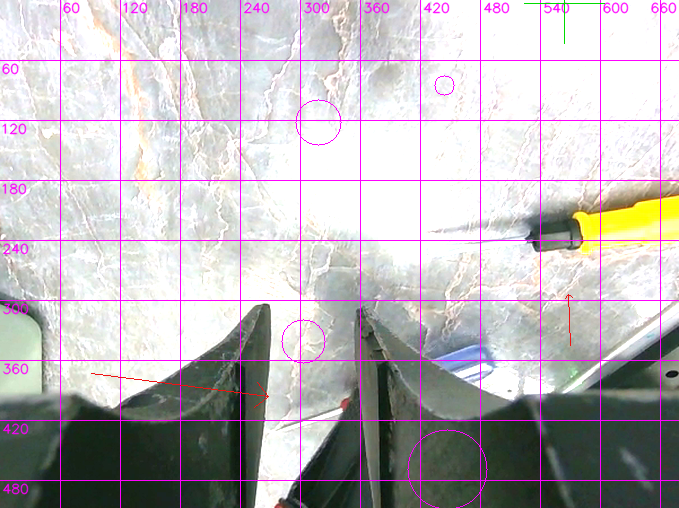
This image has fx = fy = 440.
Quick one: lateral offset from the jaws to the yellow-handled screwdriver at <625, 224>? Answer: Right: 13.6 cm.
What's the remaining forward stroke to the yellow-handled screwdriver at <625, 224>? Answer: 5.1 cm.
